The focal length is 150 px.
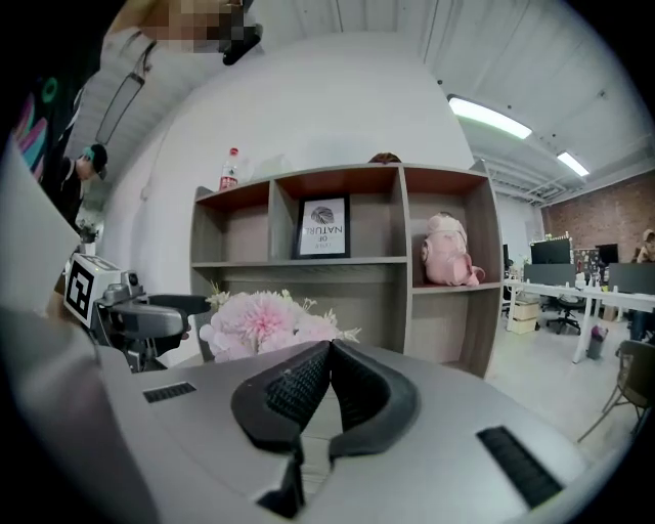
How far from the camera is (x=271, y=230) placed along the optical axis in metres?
0.371

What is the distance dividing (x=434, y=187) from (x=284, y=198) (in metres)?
0.461

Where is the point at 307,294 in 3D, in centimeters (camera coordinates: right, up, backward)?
(-6.8, -11.0, -48.2)

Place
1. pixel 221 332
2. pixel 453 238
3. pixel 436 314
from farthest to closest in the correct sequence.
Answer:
pixel 436 314 → pixel 453 238 → pixel 221 332

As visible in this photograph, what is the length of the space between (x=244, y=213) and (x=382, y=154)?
51.9 cm

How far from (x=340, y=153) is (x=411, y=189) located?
0.897ft

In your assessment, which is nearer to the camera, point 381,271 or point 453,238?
point 453,238

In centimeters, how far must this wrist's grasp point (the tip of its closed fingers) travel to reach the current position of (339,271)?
35.3

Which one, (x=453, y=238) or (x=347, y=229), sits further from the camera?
(x=347, y=229)

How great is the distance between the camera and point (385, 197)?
45.8 cm

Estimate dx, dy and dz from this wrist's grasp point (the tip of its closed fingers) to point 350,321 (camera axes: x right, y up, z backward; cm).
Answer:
(7.4, -14.0, -34.9)

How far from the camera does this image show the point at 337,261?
33.1 centimetres

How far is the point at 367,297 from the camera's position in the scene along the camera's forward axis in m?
0.449

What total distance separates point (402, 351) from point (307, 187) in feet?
1.655

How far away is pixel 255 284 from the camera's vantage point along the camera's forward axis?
518mm

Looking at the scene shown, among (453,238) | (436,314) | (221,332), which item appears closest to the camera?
(221,332)

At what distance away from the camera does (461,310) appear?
1.309 feet

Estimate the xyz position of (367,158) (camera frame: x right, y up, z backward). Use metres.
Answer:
(0.133, 0.344, -0.459)

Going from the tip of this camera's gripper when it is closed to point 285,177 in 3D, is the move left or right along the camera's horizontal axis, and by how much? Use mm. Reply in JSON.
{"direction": "left", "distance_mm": 107}

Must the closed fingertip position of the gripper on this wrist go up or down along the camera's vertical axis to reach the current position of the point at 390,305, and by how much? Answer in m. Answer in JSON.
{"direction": "down", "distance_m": 0.085}

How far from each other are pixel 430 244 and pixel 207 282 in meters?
0.733

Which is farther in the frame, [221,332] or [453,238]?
[453,238]

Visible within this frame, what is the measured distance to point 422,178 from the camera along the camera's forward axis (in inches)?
14.03

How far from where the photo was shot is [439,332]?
0.410 m

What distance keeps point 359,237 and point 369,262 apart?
0.165 m

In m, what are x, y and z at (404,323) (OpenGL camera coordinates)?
(0.174, -0.147, -0.317)

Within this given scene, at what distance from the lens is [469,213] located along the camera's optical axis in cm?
39.1
